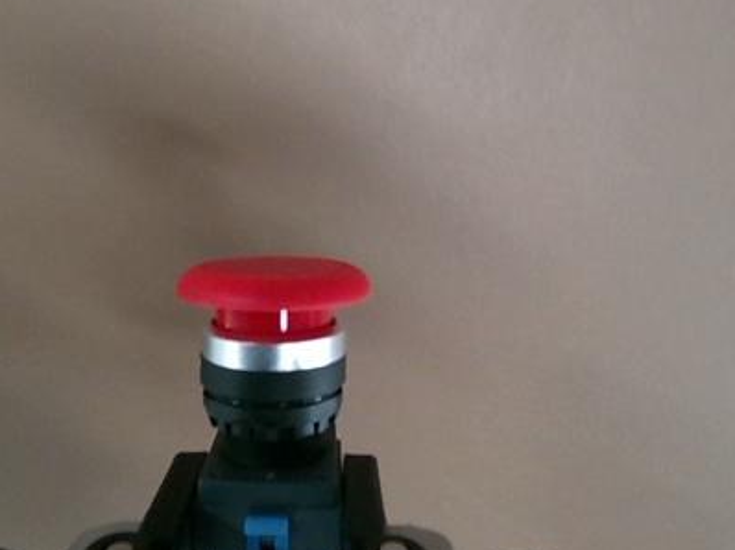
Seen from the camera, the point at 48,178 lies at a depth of 29.0 centimetres.
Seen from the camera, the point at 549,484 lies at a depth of 35.0 centimetres.
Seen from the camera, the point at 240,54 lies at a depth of 28.0 centimetres.
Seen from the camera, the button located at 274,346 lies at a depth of 13.6 centimetres.
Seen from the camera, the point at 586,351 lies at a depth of 33.0 centimetres.
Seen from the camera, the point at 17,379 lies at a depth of 31.6 centimetres.
